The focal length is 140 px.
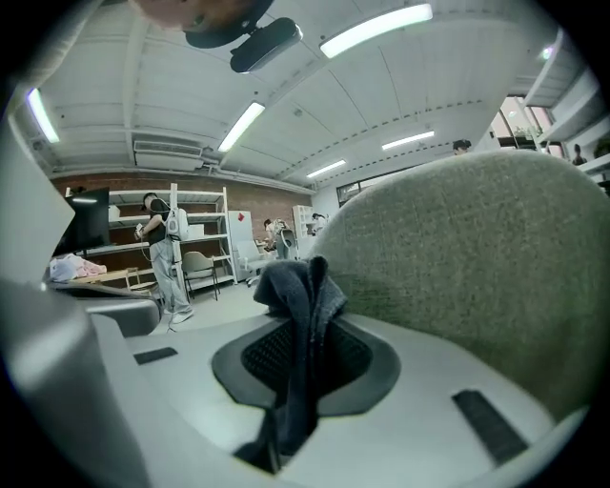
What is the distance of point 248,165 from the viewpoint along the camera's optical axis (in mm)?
3509

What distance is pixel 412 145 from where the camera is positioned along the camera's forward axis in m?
3.110

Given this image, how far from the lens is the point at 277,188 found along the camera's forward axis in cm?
466.2

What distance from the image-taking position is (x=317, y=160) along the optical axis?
3560 millimetres

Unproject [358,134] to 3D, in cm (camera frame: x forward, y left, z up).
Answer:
(276.3, -113.5, 242.7)

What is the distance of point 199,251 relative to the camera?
2694mm

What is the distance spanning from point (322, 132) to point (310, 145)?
50.1 cm

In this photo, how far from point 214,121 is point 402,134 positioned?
405.2 cm

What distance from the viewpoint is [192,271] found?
1.704 m

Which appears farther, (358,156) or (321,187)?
(321,187)

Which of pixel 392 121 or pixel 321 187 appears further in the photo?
pixel 321 187

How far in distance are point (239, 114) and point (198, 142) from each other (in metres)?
1.007

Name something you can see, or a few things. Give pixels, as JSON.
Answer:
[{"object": "cloth", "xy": [303, 285]}]

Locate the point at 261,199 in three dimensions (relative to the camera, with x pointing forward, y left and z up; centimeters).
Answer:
(417.0, 144.5, 125.5)

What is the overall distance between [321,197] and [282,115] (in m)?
3.720

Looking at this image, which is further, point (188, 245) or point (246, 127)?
point (188, 245)

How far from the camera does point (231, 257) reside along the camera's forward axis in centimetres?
265.8

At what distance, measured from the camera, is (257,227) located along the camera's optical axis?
13.194ft
